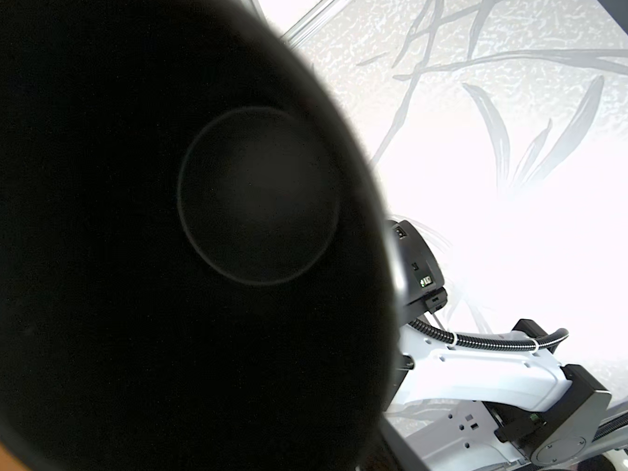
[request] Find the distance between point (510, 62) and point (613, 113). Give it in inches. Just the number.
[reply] 8.2
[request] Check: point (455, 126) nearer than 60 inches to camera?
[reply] yes
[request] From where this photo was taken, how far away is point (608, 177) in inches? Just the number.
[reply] 29.1
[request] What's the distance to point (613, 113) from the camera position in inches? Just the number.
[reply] 29.1
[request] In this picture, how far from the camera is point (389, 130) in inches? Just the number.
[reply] 31.0
